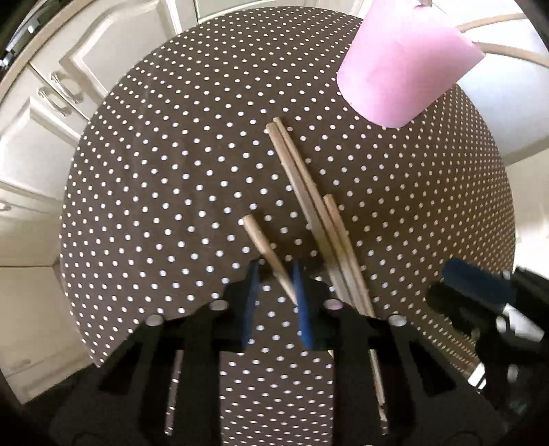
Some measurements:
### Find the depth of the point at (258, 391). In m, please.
0.114 meters or so.

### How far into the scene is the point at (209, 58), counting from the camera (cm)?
It's roughly 14.2 centimeters from the lens.

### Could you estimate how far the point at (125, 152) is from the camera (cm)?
I'd estimate 12.5 centimeters.

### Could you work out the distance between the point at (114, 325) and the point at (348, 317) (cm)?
About 16.2 centimeters, straight-line.

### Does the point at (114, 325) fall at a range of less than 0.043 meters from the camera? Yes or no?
no

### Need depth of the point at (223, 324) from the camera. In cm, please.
6.6 centimeters, roughly.

